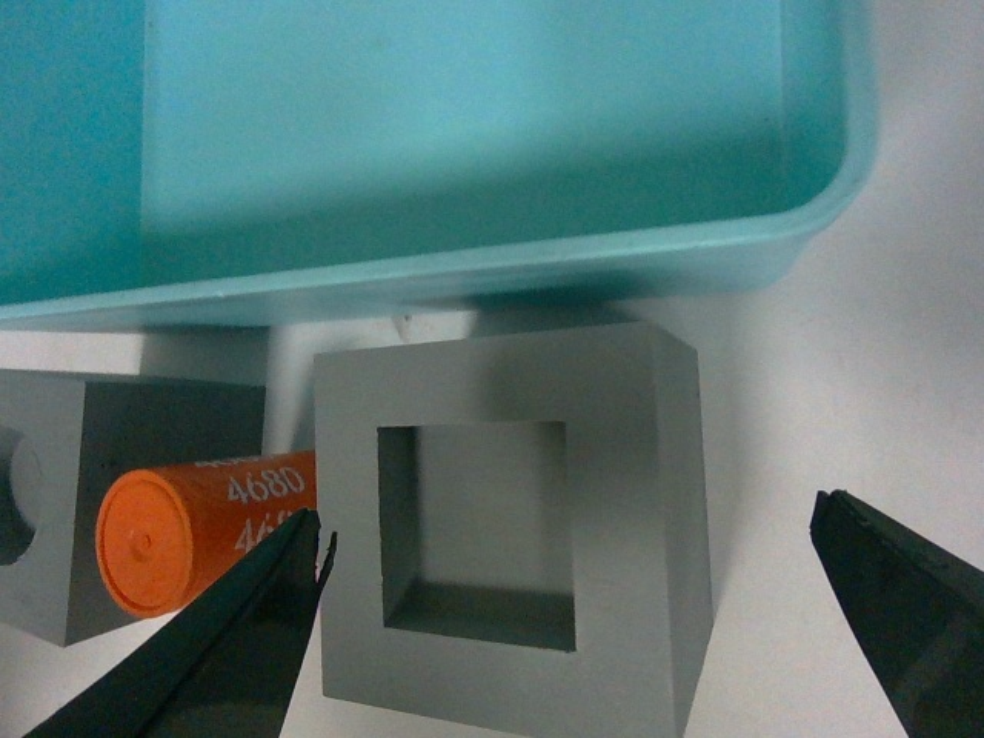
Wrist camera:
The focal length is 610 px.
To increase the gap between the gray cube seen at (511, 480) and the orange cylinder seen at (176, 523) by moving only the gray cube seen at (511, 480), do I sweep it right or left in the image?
Right
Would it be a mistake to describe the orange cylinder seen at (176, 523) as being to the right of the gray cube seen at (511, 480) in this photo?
Yes
